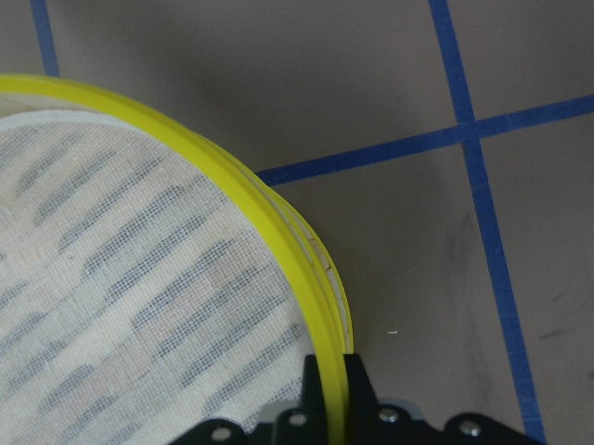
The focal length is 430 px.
In the actual world, the spot at pixel (519, 310) is how far from the spot at pixel (547, 146)?
roughly 9.1 cm
What depth would a depth sensor at the camera report for the spot at pixel (73, 332)?
Looks like 18.0 cm.
What's the distance to the spot at pixel (532, 250) from the camera position?
Depth: 23.4 cm.
When you look at this picture and think about how far things are from the camera, which would you say is nearer, the spot at pixel (32, 233) or the spot at pixel (497, 167)?
I'd say the spot at pixel (32, 233).
Length of the straight line joining the spot at pixel (522, 407) and the spot at pixel (73, 332)?
About 22.8 cm, straight-line.
how far is it the spot at pixel (497, 167) to the spot at pixel (32, 233)
The distance is about 23.0 cm.
Depth estimate for the spot at pixel (547, 146), please.
Its depth is about 23.4 cm.
What is the depth value of the spot at pixel (522, 407)?
About 23.2 cm from the camera.
